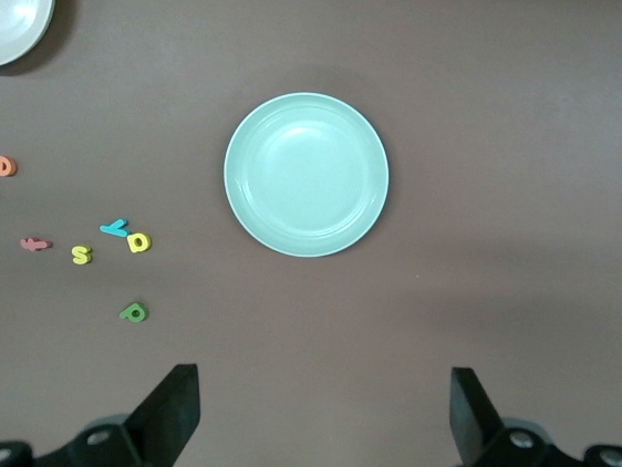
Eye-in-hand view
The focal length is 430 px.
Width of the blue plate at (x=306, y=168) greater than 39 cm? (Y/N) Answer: N.
